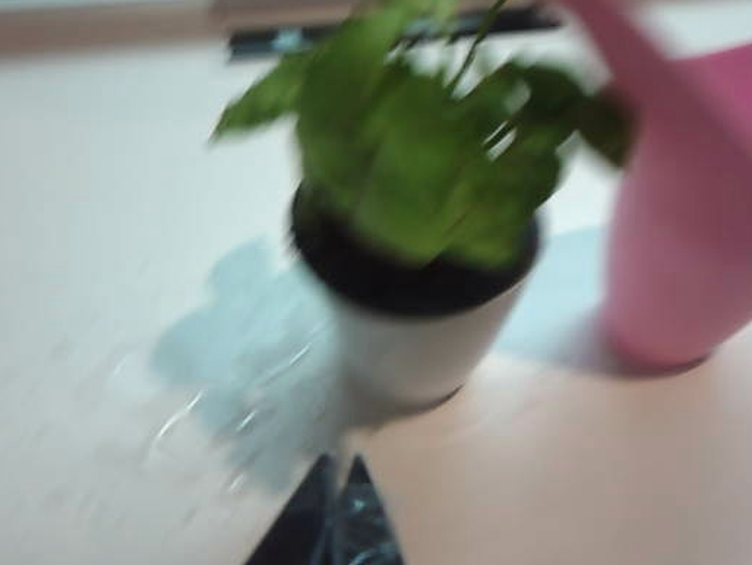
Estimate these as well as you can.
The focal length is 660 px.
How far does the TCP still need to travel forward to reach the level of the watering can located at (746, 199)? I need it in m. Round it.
Approximately 0.21 m.
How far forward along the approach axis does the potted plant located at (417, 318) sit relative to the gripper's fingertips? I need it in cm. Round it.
Approximately 19 cm.
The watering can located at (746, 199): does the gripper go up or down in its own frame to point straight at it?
Down.
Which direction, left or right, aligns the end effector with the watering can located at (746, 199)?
Right.
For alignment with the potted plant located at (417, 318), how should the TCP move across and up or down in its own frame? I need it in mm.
Right: 12 mm / down: 119 mm.
